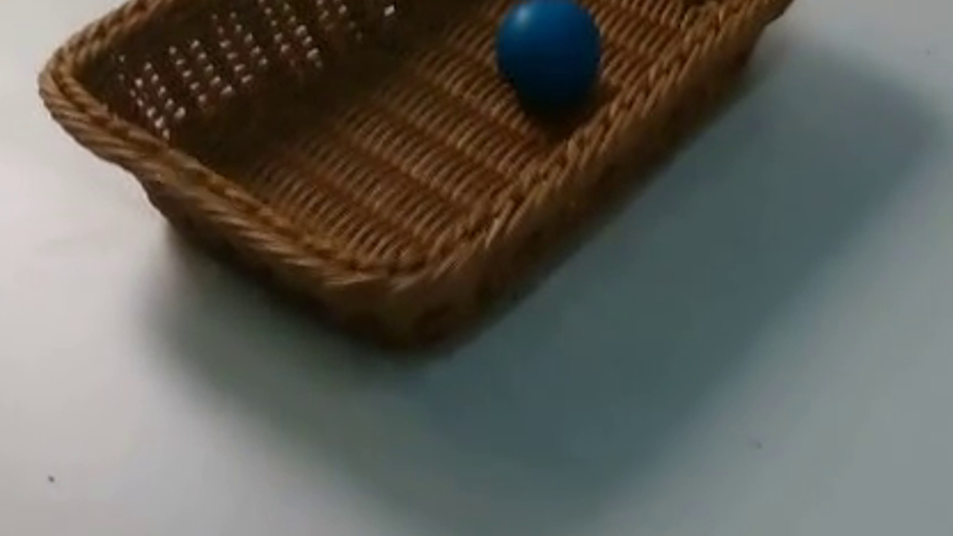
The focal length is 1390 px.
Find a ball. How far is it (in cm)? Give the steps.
Position in the image: (546, 51)
Edges: (499, 69), (604, 48)
Apparent size = √((604 - 499)² + (69 - 48)²) = 107 px
Actual size ≈ 4.5 cm
Distance from the camera = focal length × actual size / apparent size = 1390 × 4.5 / 107 = 58.5 cm
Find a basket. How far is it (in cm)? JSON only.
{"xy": [232, 202], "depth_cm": 47.6}
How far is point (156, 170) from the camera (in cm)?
48.6
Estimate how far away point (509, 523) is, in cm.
47.1
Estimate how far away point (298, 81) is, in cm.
60.4
